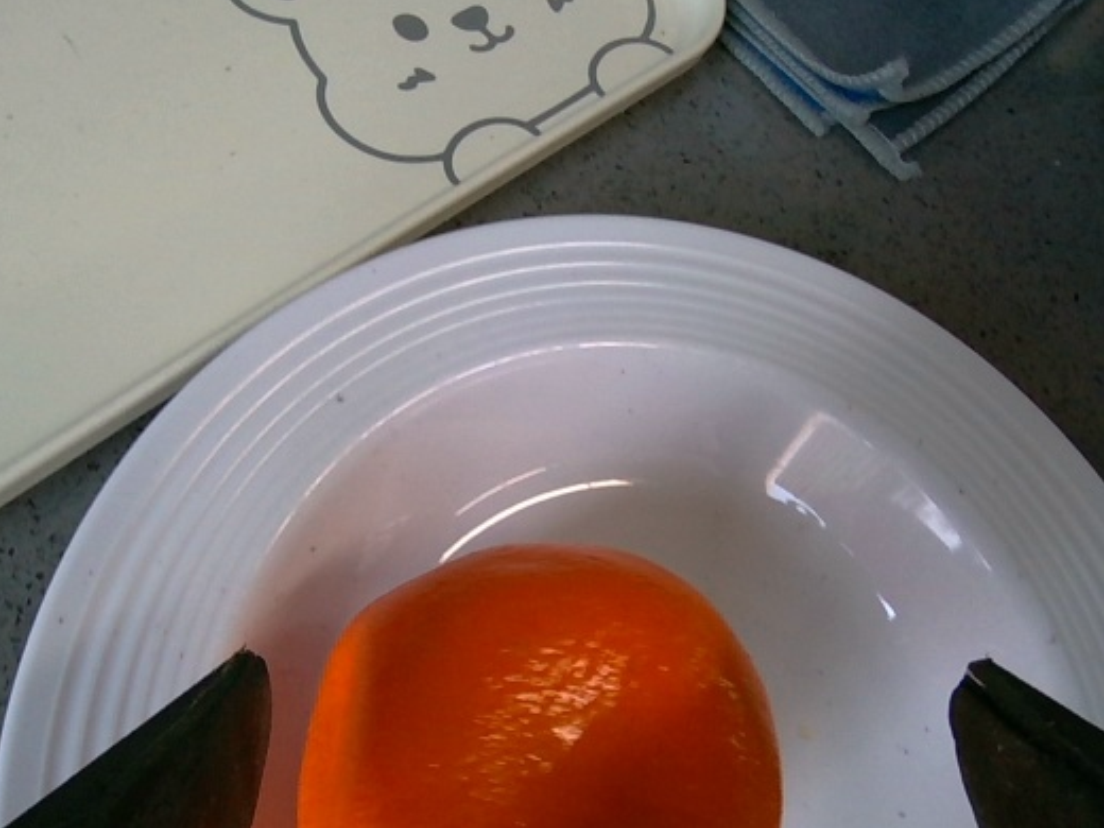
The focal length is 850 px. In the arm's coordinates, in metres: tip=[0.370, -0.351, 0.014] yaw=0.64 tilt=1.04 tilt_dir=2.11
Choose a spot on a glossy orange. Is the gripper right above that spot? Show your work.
Glossy orange: pixel (540, 780)
Where the gripper would land: (586, 699)
Offset right in the image ≈ -0.006 m
Offset up in the image ≈ -0.009 m
Image right, in the arm's axes = (cos(yaw), sin(yaw)) = (cos(0.64), sin(0.64)) = (0.802, 0.597)
Image up, in the arm's axes = (-sin(yaw), cos(yaw)) = (-0.597, 0.802)
Move = offset right × image right + offset up × image up = -0.006 × (0.802, 0.597) + (-0.009) × (-0.597, 0.802) = (0.001, -0.011) m
New position = tip + move = (0.370, -0.351) + (0.001, -0.011) = (0.371, -0.362) m
Distance to move = √(0.001² + (-0.011)²) = 0.011 m
Lined up (within 0.02 m)? 0.011 < 0.02, so yes
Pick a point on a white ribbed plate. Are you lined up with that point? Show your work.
White ribbed plate: pixel (550, 302)
Where the gripper would land: (586, 699)
Offset right in the image ≈ 0.001 m
Offset up in the image ≈ 0.088 m
Image right, in the arm's axes = (cos(yaw), sin(yaw)) = (cos(0.64), sin(0.64)) = (0.802, 0.597)
Image up, in the arm's axes = (-sin(yaw), cos(yaw)) = (-0.597, 0.802)
Move = offset right × image right + offset up × image up = 0.001 × (0.802, 0.597) + 0.088 × (-0.597, 0.802) = (-0.052, 0.071) m
New position = tip + move = (0.370, -0.351) + (-0.052, 0.071) = (0.318, -0.280) m
Distance to move = √((-0.052)² + 0.071²) = 0.088 m
Lined up (within 0.02 m)? 0.088 ≥ 0.02, so no
